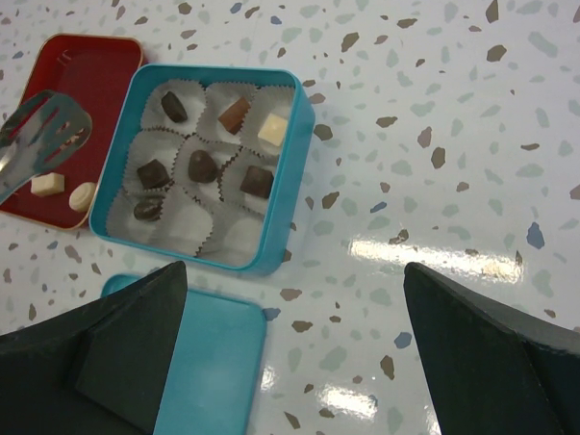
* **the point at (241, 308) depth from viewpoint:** 36.2 centimeters.
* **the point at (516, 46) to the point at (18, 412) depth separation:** 28.0 centimeters.
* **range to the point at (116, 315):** 9.3 centimeters.
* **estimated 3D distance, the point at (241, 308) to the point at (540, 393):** 31.5 centimeters.
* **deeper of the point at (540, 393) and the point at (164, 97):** The point at (164, 97).
